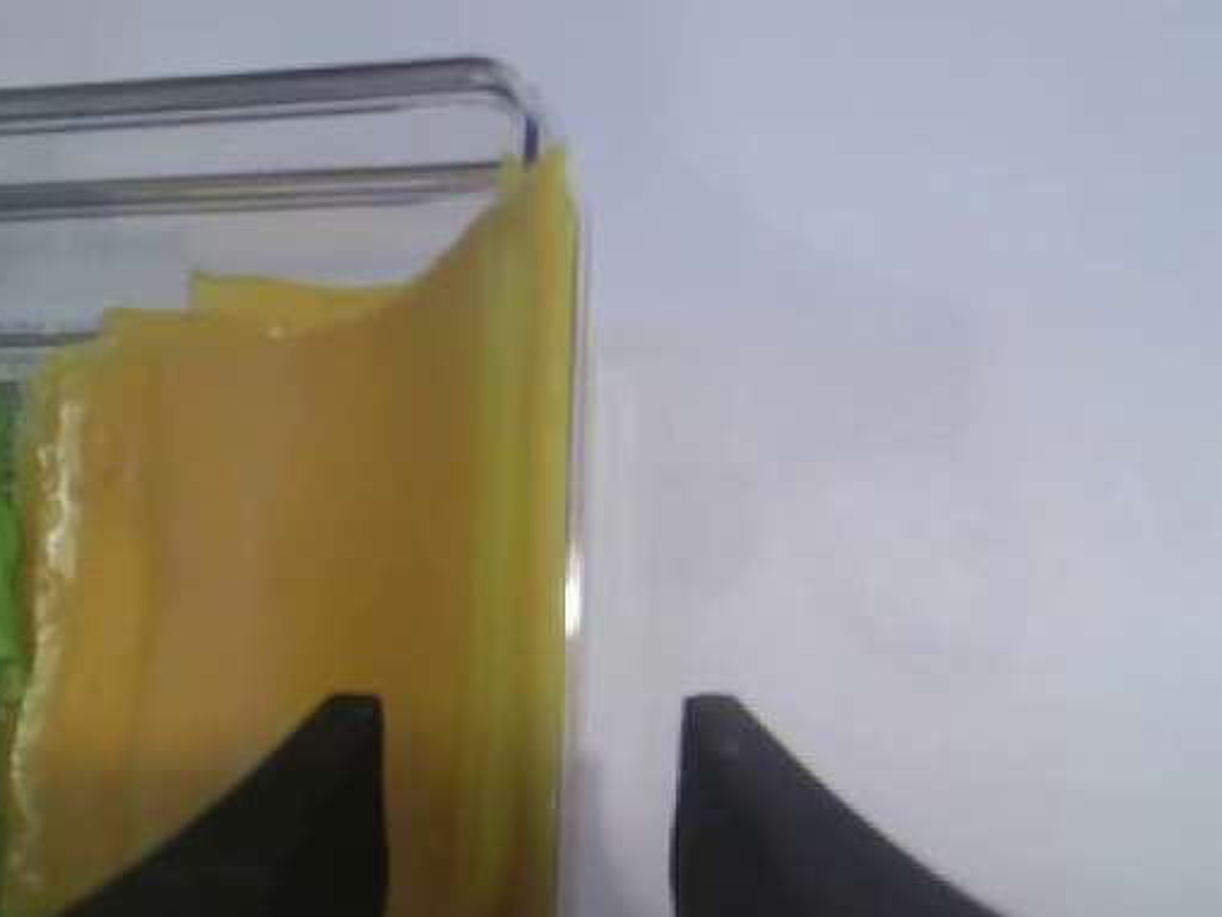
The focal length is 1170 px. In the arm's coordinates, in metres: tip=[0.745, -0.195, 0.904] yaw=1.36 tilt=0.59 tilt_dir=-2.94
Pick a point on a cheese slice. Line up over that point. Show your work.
Cheese slice: at (313, 605)
Where the gripper would land: (529, 782)
Error right in the picture ≈ -0.035 m
Error up in the picture ≈ 0.021 m
Picture right, in the arm's axes = (cos(yaw), sin(yaw)) = (cos(1.36), sin(1.36)) = (0.209, 0.978)
Picture up, in the arm's axes = (-sin(yaw), cos(yaw)) = (-0.978, 0.209)
Move = error right × picture right + error up × picture up = -0.035 × (0.209, 0.978) + 0.021 × (-0.978, 0.209) = (-0.028, -0.030) m
Target = tip + move = (0.745, -0.195) + (-0.028, -0.030) = (0.717, -0.225) m
Distance to move = √((-0.028)² + (-0.030)²) = 0.041 m
Lined up already (within 0.02 m)? 0.041 ≥ 0.02, so no
